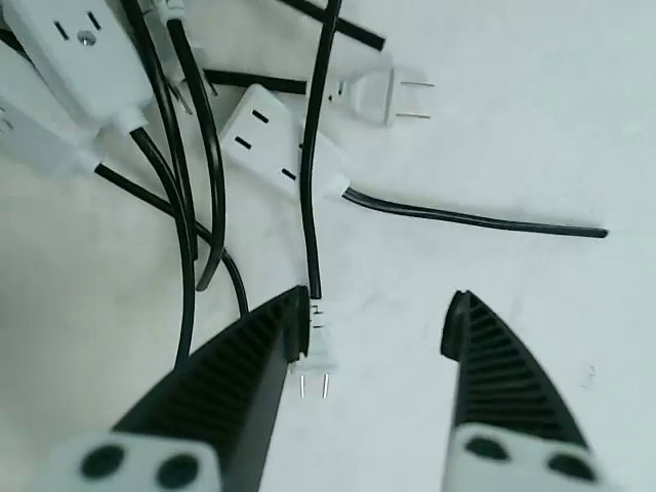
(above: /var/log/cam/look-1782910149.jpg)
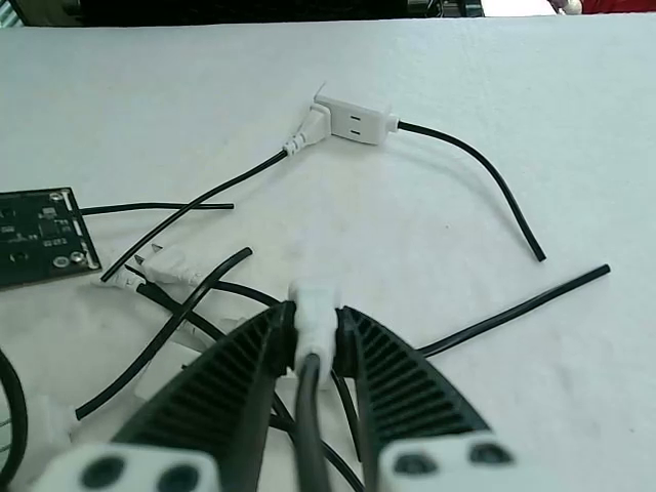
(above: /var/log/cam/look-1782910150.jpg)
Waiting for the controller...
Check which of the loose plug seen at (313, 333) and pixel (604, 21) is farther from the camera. Pixel (604, 21).
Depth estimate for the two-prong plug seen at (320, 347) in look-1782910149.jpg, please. Approximately 23 centimetres.
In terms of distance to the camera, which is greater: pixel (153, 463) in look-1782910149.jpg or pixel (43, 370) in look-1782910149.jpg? Pixel (43, 370) in look-1782910149.jpg.
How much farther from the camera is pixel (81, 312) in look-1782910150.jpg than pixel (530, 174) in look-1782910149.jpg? 4 centimetres.
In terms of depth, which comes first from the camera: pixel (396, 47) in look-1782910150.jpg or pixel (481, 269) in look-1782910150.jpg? Pixel (481, 269) in look-1782910150.jpg.
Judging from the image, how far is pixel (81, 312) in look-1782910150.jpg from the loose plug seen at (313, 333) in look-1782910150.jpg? Approximately 18 centimetres.
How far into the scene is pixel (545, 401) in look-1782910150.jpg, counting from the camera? Approximately 22 centimetres.
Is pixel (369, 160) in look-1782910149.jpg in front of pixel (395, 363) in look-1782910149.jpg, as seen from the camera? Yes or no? Yes.
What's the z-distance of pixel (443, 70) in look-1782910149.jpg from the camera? Approximately 19 centimetres.
